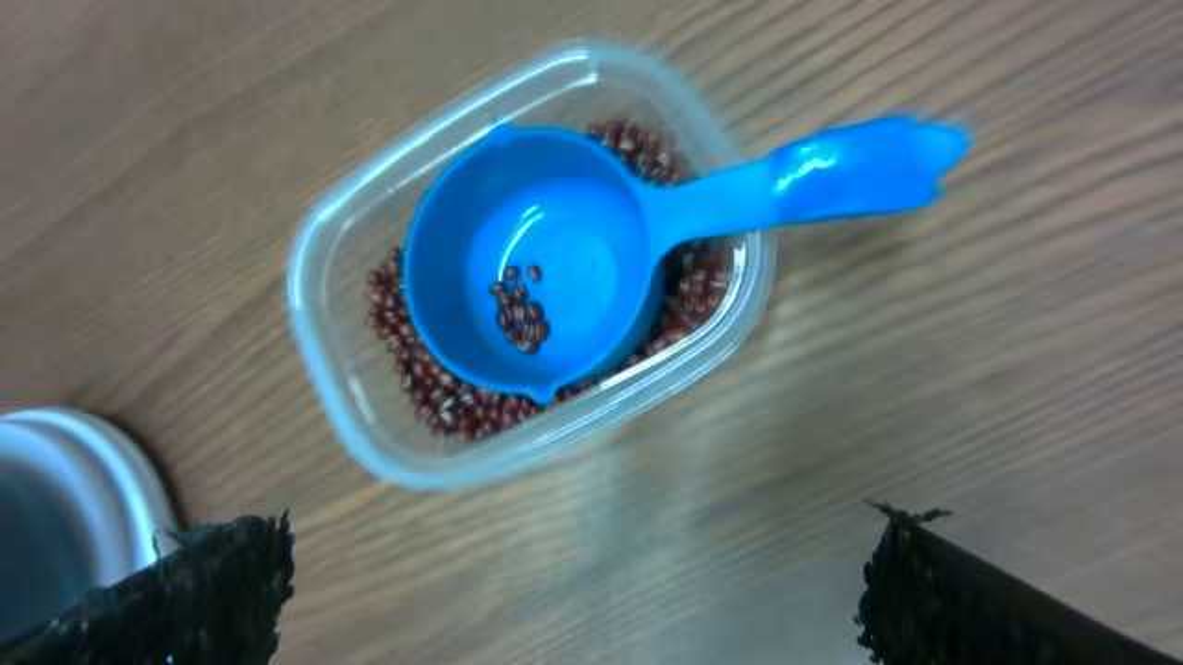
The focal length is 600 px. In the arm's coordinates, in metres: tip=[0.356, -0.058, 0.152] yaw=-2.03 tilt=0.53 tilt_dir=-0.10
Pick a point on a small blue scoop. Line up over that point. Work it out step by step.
Small blue scoop: at (536, 202)
Where the gripper would land: (665, 435)
Gap right in the image ≈ -0.047 m
Gap up in the image ≈ 0.093 m
Image right, in the arm's axes = (cos(yaw), sin(yaw)) = (cos(-2.03), sin(-2.03)) = (-0.443, -0.896)
Image up, in the arm's axes = (-sin(yaw), cos(yaw)) = (0.896, -0.443)
Move = gap right · image right + gap up · image up = -0.047 · (-0.443, -0.896) + 0.093 · (0.896, -0.443) = (0.104, 0.001) m
Goal = tip + move = (0.356, -0.058) + (0.104, 0.001) = (0.460, -0.057) m
Length of the move = √(0.104² + 0.001²) = 0.104 m
Lined up already (within 0.02 m)? 0.104 ≥ 0.02, so no
